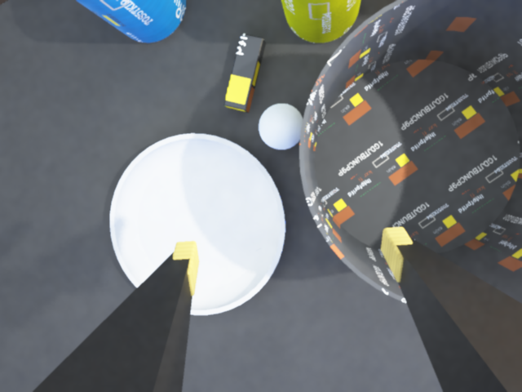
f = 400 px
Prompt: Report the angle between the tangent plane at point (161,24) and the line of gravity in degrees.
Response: Around 0°

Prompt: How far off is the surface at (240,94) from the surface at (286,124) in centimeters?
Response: Around 5.8 centimeters

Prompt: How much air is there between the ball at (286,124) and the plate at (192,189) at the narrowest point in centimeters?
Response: Around 1.6 centimeters

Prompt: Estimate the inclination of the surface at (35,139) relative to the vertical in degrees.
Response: Around 90°

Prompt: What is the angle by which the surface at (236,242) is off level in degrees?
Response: Around 0°

